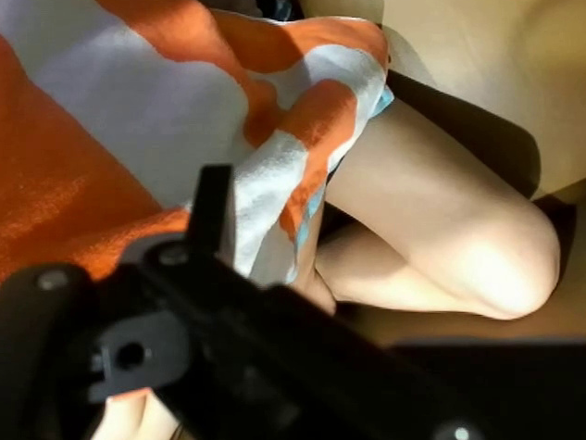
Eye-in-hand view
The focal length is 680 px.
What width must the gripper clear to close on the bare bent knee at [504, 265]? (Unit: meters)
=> 0.105 m
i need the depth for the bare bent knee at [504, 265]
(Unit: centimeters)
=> 67.6 cm
